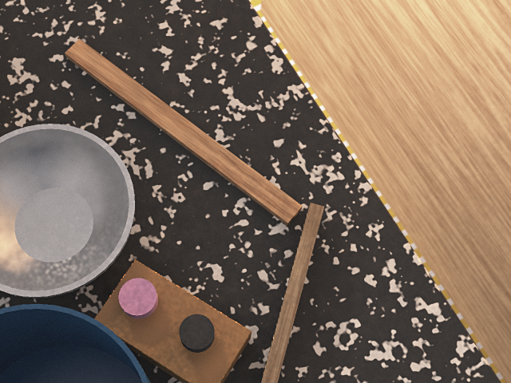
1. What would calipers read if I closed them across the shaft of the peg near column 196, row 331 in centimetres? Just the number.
1.9
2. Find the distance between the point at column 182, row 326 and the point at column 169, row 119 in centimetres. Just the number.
14.3
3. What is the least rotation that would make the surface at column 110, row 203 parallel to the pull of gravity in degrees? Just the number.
49
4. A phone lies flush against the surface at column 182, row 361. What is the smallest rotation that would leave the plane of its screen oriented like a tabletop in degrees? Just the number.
0
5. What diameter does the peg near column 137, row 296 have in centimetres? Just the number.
2.1
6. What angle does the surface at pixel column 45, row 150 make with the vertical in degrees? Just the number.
39
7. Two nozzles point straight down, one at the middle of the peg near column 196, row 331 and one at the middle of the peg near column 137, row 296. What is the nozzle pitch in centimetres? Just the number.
3.8
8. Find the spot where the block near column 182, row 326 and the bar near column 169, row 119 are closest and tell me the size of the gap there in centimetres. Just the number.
7.1
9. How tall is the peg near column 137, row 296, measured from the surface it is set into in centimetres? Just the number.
0.9
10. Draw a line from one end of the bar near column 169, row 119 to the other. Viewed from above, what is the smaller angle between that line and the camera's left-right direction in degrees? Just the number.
39
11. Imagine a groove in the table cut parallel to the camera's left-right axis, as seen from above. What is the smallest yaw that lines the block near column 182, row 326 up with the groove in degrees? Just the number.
31
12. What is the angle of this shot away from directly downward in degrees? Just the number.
21
